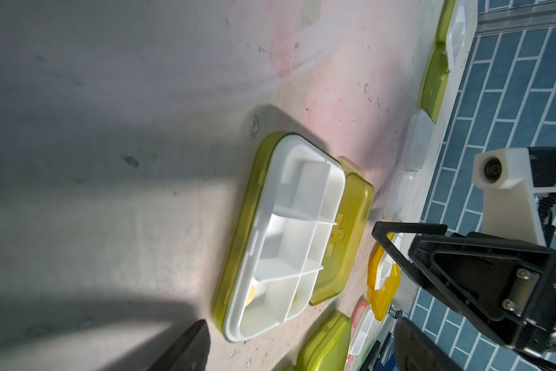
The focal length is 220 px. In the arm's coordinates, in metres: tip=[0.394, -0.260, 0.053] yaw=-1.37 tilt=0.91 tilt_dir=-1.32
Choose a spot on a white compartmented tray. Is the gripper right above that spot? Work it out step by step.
White compartmented tray: pixel (305, 173)
Going straight down, the gripper lands at: (256, 287)
Offset right in the image ≈ 0.033 m
Offset up in the image ≈ 0.050 m
Image right, in the arm's axes = (cos(yaw), sin(yaw)) = (cos(-1.37), sin(-1.37)) = (0.199, -0.980)
Image up, in the arm's axes = (-sin(yaw), cos(yaw)) = (0.980, 0.199)
Move = offset right × image right + offset up × image up = 0.033 × (0.199, -0.980) + 0.050 × (0.980, 0.199) = (0.056, -0.022) m
Goal = tip + move = (0.394, -0.260) + (0.056, -0.022) = (0.450, -0.282) m
Length of the move = √(0.056² + (-0.022)²) = 0.060 m
Lined up (within 0.02 m)? 0.060 ≥ 0.02, so no
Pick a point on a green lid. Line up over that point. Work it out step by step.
Green lid: pixel (434, 91)
Going straight down, the gripper lands at: (256, 287)
Offset right in the image ≈ 0.318 m
Offset up in the image ≈ 0.087 m
Image right, in the arm's axes = (cos(yaw), sin(yaw)) = (cos(-1.37), sin(-1.37)) = (0.199, -0.980)
Image up, in the arm's axes = (-sin(yaw), cos(yaw)) = (0.980, 0.199)
Move = offset right × image right + offset up × image up = 0.318 × (0.199, -0.980) + 0.087 × (0.980, 0.199) = (0.149, -0.294) m
Goal = tip + move = (0.394, -0.260) + (0.149, -0.294) = (0.543, -0.554) m
Length of the move = √(0.149² + (-0.294)²) = 0.330 m
Already lined up (within 0.02 m)? 0.330 ≥ 0.02, so no
